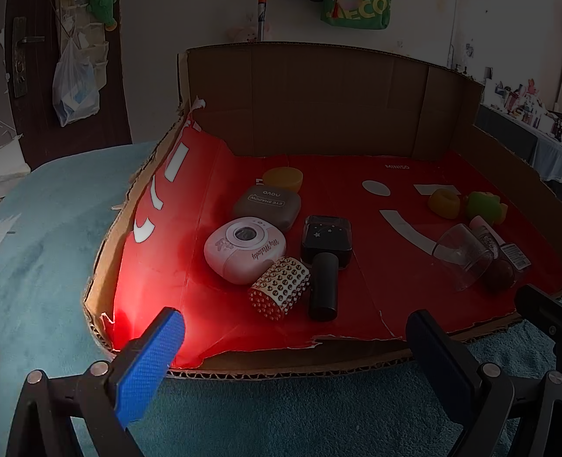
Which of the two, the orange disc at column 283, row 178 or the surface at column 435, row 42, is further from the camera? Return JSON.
{"answer": "surface at column 435, row 42"}
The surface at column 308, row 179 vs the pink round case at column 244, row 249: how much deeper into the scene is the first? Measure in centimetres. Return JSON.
{"answer_cm": 11.6}
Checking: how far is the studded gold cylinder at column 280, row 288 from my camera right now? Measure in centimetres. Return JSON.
{"answer_cm": 14.0}
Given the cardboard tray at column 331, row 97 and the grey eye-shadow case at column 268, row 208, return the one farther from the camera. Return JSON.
{"answer": "cardboard tray"}
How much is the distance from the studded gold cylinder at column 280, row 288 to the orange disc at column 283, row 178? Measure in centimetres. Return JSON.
{"answer_cm": 12.9}
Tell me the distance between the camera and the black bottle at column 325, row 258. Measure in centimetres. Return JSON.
{"answer_cm": 16.6}
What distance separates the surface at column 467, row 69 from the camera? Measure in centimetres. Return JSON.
{"answer_cm": 112.7}
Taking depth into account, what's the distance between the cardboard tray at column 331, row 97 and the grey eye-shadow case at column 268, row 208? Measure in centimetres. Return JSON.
{"answer_cm": 17.0}
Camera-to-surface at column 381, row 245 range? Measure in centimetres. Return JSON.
{"answer_cm": 20.0}
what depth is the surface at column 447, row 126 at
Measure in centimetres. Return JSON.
{"answer_cm": 30.5}
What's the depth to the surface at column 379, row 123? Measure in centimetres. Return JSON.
{"answer_cm": 30.3}
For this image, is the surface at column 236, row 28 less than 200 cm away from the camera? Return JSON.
{"answer": true}
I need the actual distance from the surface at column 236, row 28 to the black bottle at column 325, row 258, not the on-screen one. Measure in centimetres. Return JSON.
{"answer_cm": 125.8}
